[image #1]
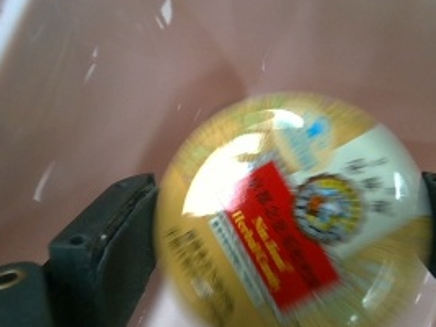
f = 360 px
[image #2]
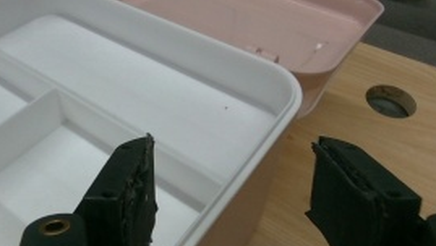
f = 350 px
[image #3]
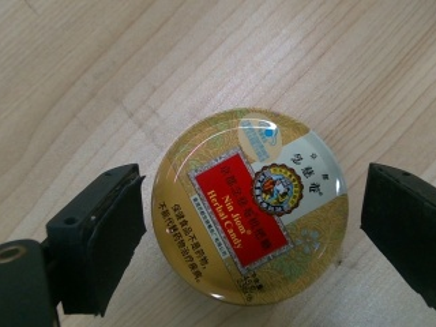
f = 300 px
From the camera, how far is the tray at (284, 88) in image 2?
I'd estimate 7 inches.
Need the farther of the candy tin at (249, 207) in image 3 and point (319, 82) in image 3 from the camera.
Point (319, 82) in image 3 is more distant.
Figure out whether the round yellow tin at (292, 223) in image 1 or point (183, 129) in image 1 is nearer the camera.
The round yellow tin at (292, 223) in image 1 is in front.
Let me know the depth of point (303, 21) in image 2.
The depth is 12 inches.
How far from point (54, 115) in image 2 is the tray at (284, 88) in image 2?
5 inches or so.
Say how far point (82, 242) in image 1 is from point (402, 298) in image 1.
Close to 3 inches.
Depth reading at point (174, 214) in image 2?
Its depth is about 6 inches.
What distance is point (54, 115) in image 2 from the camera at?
The depth is 7 inches.
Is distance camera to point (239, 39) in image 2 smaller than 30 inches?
Yes.
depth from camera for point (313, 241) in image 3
Roughly 4 inches from the viewpoint.
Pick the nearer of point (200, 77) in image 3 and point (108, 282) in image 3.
Point (108, 282) in image 3 is closest.
